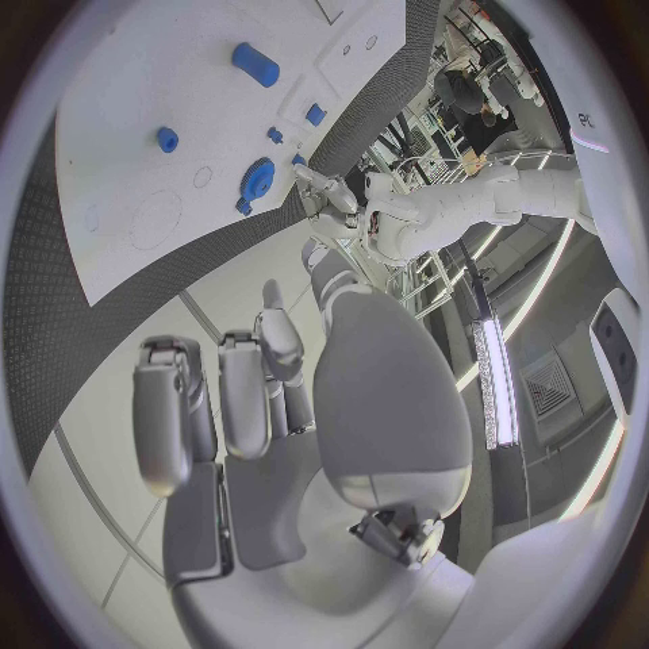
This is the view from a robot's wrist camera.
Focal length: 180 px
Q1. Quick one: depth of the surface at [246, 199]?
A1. approximately 243 millimeters

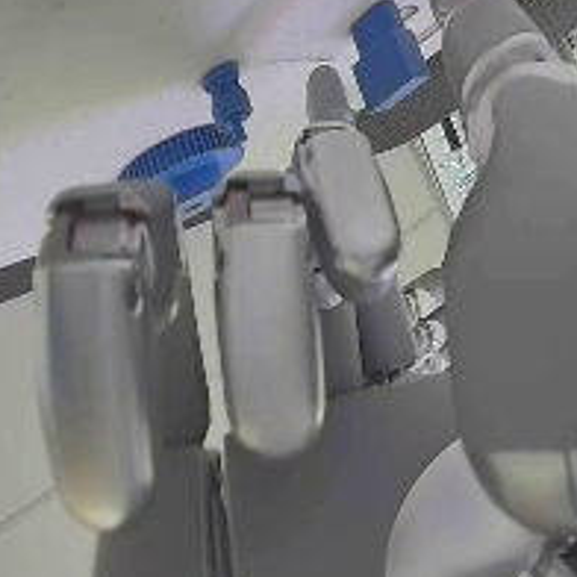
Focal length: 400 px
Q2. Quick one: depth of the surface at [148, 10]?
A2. approximately 86 millimeters

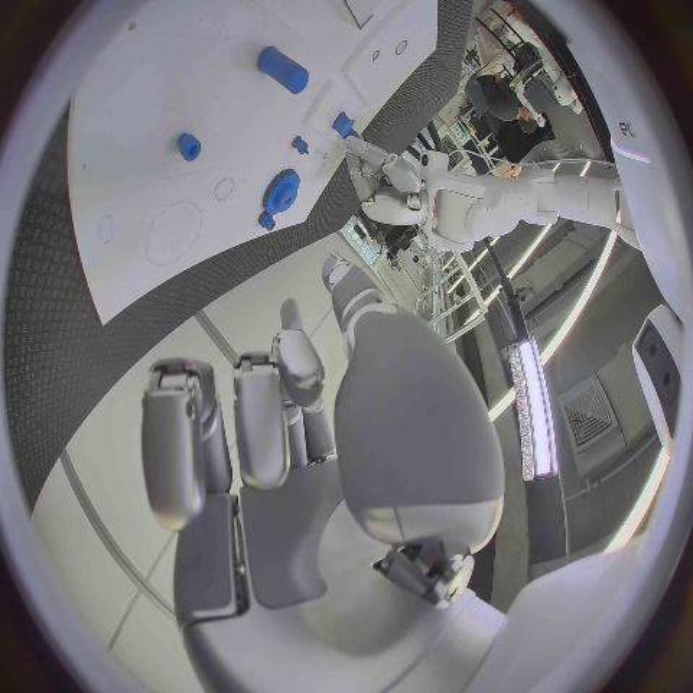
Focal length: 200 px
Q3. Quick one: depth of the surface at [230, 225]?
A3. approximately 213 millimeters

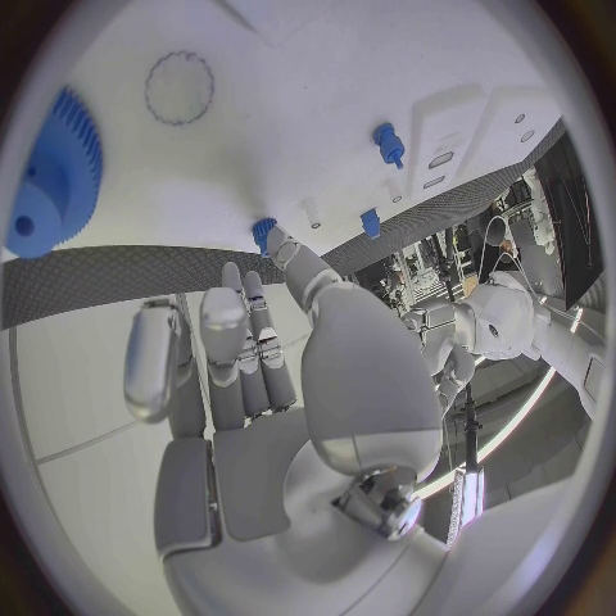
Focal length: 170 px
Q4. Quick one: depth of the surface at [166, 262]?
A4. approximately 125 millimeters

